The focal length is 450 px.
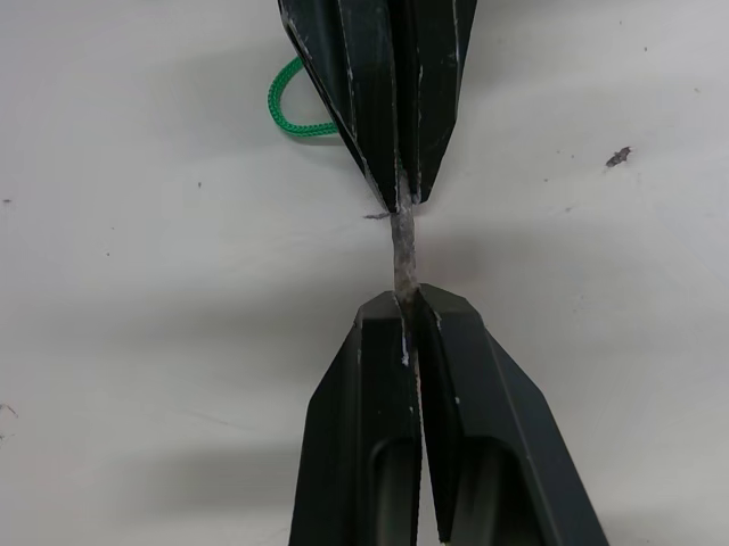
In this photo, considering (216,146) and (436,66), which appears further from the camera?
(216,146)

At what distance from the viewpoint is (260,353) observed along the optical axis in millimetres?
101

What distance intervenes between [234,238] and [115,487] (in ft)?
0.204

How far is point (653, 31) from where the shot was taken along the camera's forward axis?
0.353ft

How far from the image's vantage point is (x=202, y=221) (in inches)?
4.12

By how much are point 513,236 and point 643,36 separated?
0.060 m

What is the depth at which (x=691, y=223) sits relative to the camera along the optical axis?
0.102m

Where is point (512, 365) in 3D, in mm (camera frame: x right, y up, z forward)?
(23, -15, 71)

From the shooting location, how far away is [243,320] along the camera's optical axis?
102 mm

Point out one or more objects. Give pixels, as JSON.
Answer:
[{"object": "lace", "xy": [402, 245]}]

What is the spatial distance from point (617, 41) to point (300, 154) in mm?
82

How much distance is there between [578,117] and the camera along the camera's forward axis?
10.5 centimetres

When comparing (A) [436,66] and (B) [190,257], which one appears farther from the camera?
(B) [190,257]

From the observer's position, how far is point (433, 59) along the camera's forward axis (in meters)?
0.078

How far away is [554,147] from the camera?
0.104 meters

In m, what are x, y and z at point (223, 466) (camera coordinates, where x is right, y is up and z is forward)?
(-0.032, -0.044, 0.100)

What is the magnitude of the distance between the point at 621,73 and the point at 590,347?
66 millimetres
